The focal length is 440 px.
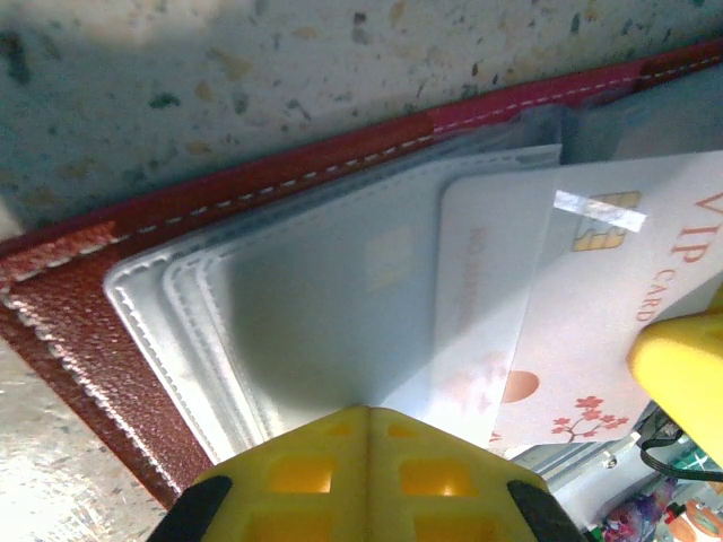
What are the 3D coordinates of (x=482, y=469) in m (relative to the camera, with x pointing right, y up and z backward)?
(0.018, -0.030, -0.066)

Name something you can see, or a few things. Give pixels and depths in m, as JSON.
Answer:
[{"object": "pale pinkish credit card", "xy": [588, 282], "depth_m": 0.081}]

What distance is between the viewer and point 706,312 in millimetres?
88

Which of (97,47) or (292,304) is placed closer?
(97,47)

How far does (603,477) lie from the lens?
1.304ft

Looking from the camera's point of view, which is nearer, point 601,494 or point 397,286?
point 397,286

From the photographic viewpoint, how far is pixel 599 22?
2.75 inches

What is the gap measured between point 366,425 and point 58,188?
6.1 cm

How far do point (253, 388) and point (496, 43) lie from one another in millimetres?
65

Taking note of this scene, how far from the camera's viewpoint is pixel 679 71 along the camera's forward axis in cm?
7.9

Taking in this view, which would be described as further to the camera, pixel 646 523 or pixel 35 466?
pixel 646 523

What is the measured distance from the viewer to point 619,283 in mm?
82

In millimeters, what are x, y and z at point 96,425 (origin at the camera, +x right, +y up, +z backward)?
(-39, -23, -65)

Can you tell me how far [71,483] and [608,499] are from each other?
653mm

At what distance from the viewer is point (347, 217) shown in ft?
0.199

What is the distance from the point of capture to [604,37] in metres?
0.072

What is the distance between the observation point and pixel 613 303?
85mm

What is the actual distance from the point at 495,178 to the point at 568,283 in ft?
0.096
